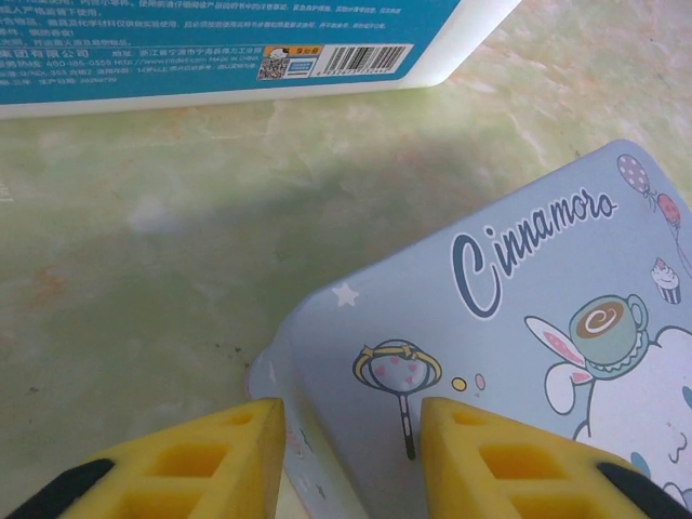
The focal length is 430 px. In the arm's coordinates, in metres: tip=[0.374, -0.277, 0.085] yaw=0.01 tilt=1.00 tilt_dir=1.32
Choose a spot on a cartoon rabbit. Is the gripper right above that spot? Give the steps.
Cartoon rabbit: at (638, 421)
Going straight down, the gripper lands at: (350, 392)
Gap right in the picture ≈ 0.084 m
Gap up in the picture ≈ -0.003 m
Picture right, in the arm's axes = (cos(yaw), sin(yaw)) = (cos(0.01), sin(0.01)) = (1.000, 0.010)
Picture up, in the arm's axes = (-sin(yaw), cos(yaw)) = (-0.010, 1.000)
Move = gap right × picture right + gap up × picture up = 0.084 × (1.000, 0.010) + (-0.003) × (-0.010, 1.000) = (0.084, -0.002) m
New position = tip + move = (0.374, -0.277) + (0.084, -0.002) = (0.458, -0.279) m
Distance to move = √(0.084² + (-0.002)²) = 0.084 m
Lined up (within 0.02 m)? 0.084 ≥ 0.02, so no
